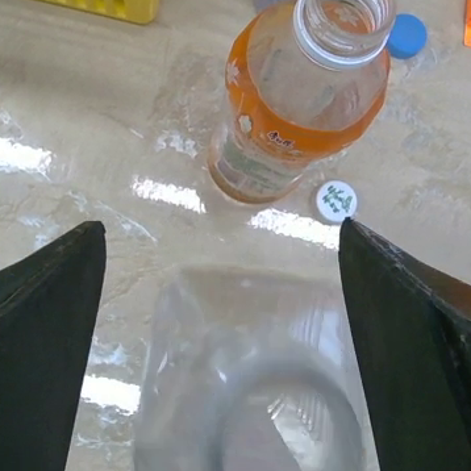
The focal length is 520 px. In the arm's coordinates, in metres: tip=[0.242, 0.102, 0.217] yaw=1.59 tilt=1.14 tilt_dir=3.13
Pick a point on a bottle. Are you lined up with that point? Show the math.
Bottle: at (309, 62)
Going straight down, the gripper lands at: (201, 274)
Offset right in the picture: about 0.029 m
Offset up in the picture: about 0.056 m
Picture right, in the arm's axes = (cos(yaw), sin(yaw)) = (cos(1.59), sin(1.59)) = (-0.019, 1.000)
Picture up, in the arm's axes = (-sin(yaw), cos(yaw)) = (-1.000, -0.019)
Move = offset right * picture right + offset up * picture up = 0.029 * (-0.019, 1.000) + 0.056 * (-1.000, -0.019) = (-0.057, 0.028) m
Goal = tip + move = (0.242, 0.102) + (-0.057, 0.028) = (0.185, 0.130) m
Length of the move = sqrt((-0.057)^2 + 0.028^2) = 0.064 m
Lined up (within 0.02 m)? 0.064 >= 0.02, so no
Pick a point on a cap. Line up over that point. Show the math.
Cap: at (408, 36)
Going straight down, the gripper lands at: (201, 274)
Offset right in the picture: about 0.151 m
Offset up in the picture: about 0.174 m
Picture right, in the arm's axes = (cos(yaw), sin(yaw)) = (cos(1.59), sin(1.59)) = (-0.019, 1.000)
Picture up, in the arm's axes = (-sin(yaw), cos(yaw)) = (-1.000, -0.019)
Move = offset right * picture right + offset up * picture up = 0.151 * (-0.019, 1.000) + 0.174 * (-1.000, -0.019) = (-0.177, 0.148) m
Goal = tip + move = (0.242, 0.102) + (-0.177, 0.148) = (0.065, 0.250) m
Length of the move = sqrt((-0.177)^2 + 0.148^2) = 0.231 m
Lined up before the move (within 0.02 m)? 0.231 >= 0.02, so no
